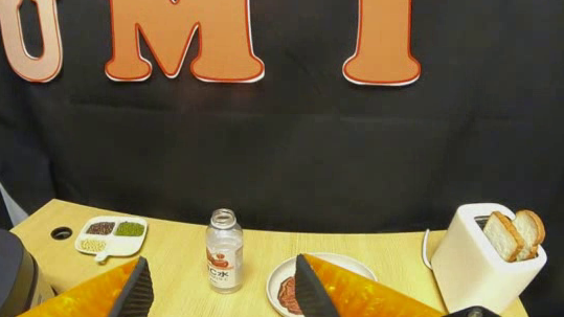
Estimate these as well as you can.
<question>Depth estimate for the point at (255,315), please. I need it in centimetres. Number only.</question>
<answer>52.8</answer>
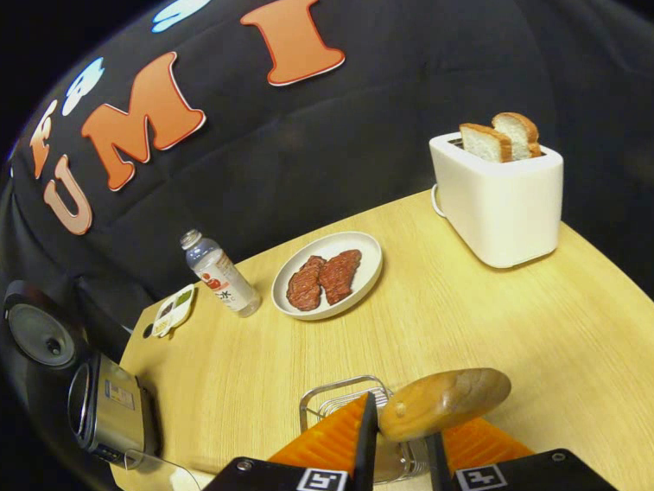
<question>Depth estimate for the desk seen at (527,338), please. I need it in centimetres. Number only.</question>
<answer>22.0</answer>
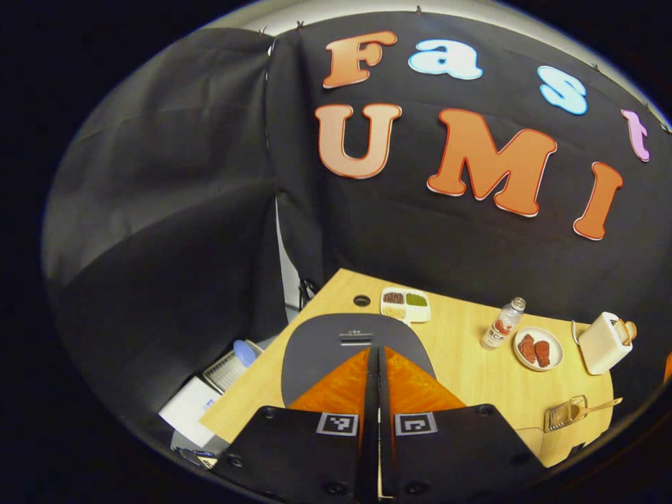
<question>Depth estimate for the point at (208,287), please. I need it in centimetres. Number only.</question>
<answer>75.1</answer>
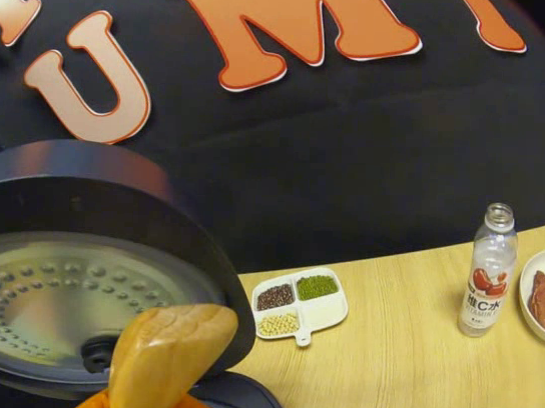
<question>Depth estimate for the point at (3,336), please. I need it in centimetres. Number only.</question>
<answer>13.7</answer>
